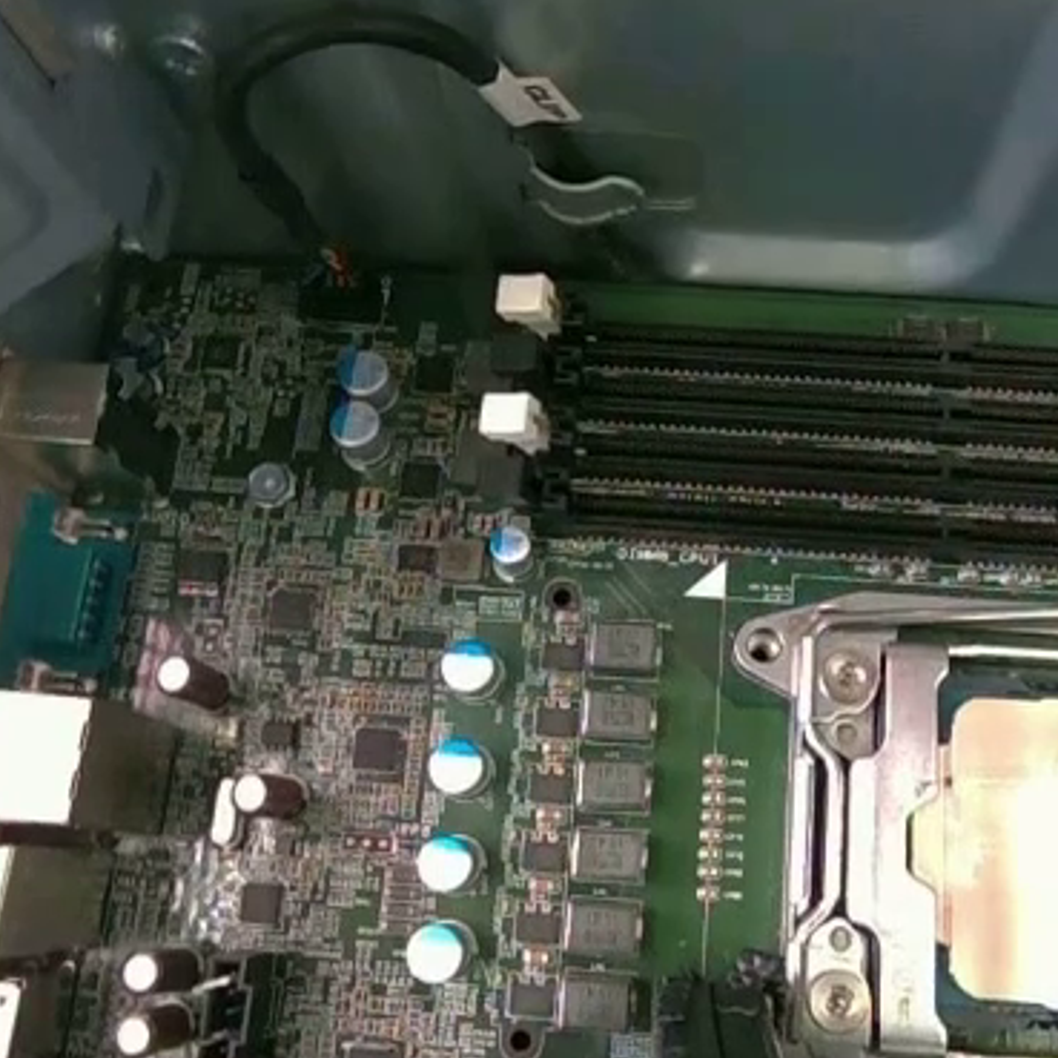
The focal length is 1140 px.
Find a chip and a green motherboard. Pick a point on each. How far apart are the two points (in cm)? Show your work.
Chip: at (629, 649), depth: about 17.4 cm
Green motherboard: at (328, 597), depth: about 18.3 cm
Offset across the image: about 4.9 cm
Depth offset = 18.3 - 17.4 = 0.9 cm
Distance = sqrt(offset across the image^2 + depth offset^2) = sqrt(4.9^2 + 0.9^2) = 5.0 cm
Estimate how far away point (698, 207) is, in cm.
18.4
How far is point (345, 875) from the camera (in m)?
0.172
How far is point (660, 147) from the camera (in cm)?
16.9
